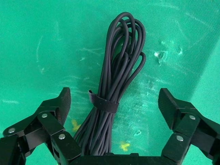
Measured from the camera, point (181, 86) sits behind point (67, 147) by 9.2 cm.
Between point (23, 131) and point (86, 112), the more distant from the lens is point (86, 112).
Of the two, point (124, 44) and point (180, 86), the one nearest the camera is point (124, 44).
